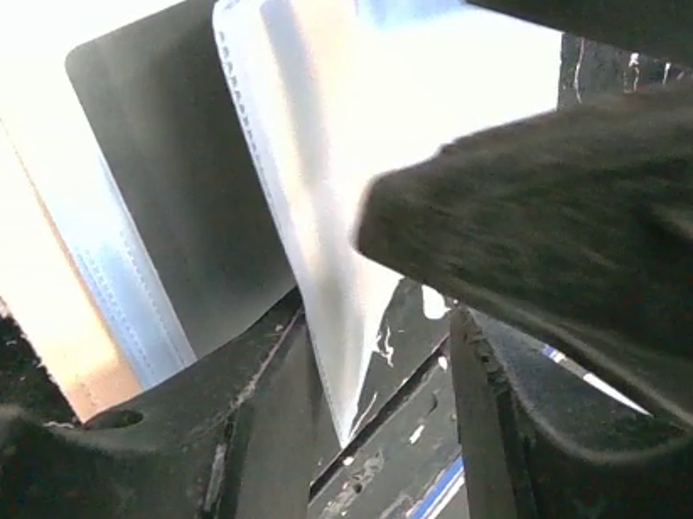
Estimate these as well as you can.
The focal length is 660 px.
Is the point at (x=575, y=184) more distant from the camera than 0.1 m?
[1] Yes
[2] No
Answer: 2
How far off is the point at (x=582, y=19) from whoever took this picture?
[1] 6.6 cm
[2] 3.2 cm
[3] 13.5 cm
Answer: 3
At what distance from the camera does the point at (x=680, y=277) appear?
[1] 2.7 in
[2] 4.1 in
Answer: 1
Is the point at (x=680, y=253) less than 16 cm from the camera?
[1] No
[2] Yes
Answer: 2
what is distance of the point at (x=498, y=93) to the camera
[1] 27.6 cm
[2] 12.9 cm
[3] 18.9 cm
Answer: 3
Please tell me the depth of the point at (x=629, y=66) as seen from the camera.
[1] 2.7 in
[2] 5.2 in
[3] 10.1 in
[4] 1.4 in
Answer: 3
